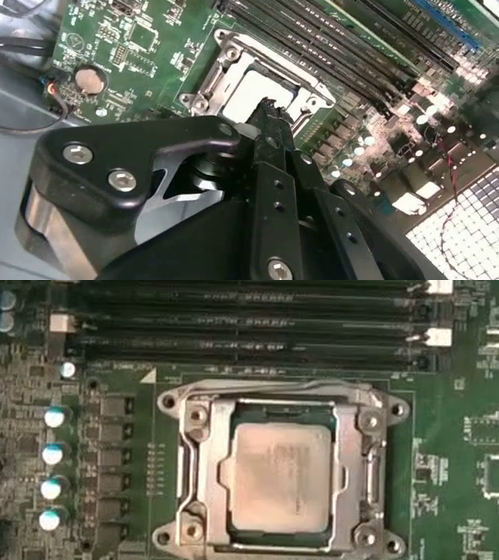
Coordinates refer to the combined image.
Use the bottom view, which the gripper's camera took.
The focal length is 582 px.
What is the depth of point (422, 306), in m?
0.232
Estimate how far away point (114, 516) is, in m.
0.230
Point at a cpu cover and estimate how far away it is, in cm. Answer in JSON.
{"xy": [361, 474], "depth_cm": 23.1}
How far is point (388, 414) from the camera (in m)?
0.238
